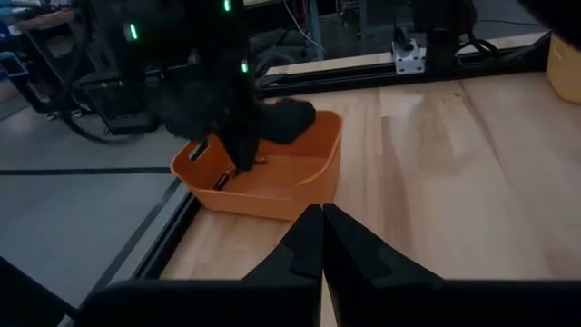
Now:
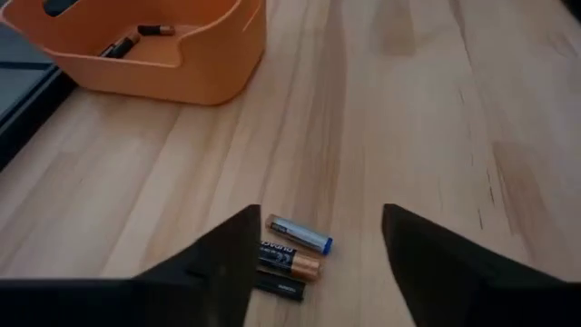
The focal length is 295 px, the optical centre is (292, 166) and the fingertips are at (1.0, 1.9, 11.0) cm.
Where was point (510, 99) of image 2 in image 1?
[549, 208]
